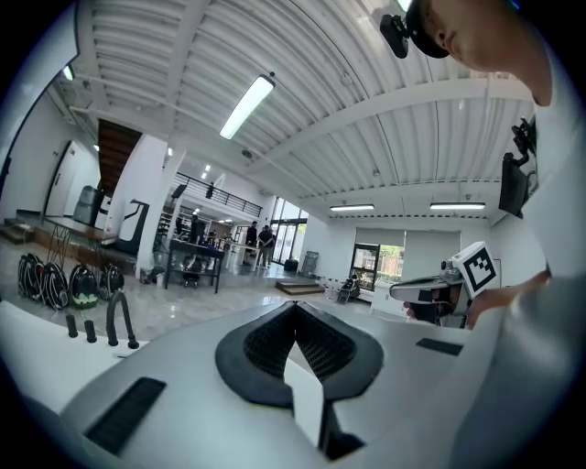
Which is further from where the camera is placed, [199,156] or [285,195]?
[285,195]

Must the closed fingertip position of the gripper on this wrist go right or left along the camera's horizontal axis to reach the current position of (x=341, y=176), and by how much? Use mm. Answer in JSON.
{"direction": "right", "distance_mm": 1016}

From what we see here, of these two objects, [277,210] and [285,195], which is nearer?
[285,195]

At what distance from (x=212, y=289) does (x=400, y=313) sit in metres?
4.39

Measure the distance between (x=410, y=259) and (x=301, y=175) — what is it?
420.6 centimetres

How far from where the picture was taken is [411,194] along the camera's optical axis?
2.42 m

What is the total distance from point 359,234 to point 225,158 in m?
4.99

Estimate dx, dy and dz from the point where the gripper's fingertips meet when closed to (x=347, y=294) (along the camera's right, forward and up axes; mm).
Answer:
(1537, 3616, -1713)

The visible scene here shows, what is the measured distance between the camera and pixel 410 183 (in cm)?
222.8

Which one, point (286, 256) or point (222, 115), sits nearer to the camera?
point (222, 115)

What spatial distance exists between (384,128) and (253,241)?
16.268ft

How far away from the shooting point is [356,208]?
130.75 inches

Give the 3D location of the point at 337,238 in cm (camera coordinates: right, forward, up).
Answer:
(172.8, 545.7, -17.5)

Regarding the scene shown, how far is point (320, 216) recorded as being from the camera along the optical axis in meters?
5.33

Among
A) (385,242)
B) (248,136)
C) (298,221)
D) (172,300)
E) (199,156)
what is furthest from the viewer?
(298,221)

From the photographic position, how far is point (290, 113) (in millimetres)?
1550

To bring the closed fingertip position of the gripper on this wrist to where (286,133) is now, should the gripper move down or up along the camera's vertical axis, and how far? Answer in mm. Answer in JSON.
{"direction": "up", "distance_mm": 1690}

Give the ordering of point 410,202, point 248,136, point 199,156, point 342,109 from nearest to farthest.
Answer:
point 342,109
point 248,136
point 199,156
point 410,202

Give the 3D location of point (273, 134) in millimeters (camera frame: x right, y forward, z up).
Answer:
(-357, 2004, 1674)

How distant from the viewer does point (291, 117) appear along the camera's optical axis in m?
1.63

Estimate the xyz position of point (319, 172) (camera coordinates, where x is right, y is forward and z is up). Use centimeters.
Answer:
(53.7, 287.6, 136.0)

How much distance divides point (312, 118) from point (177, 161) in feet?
8.76

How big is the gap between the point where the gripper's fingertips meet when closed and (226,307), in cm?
257.2

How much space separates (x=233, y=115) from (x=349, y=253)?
5.17 m

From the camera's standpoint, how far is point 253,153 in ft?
8.62

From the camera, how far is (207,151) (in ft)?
7.98

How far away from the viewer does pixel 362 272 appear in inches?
182.72
